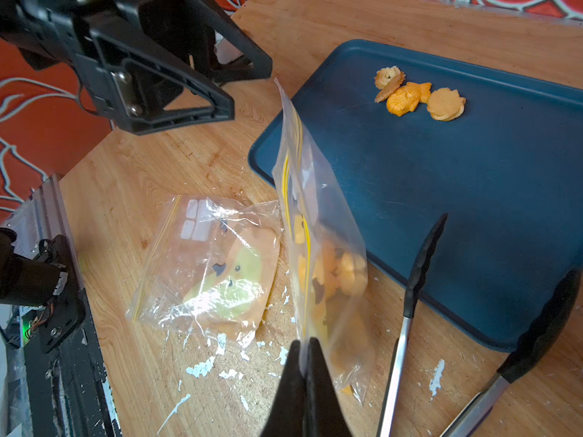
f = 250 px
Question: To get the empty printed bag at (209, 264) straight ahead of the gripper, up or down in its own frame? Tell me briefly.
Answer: Go down.

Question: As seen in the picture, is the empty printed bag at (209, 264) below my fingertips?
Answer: No.

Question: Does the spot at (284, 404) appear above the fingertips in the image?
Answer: No.

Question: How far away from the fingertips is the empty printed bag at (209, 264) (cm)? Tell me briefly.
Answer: 27.5 centimeters away.

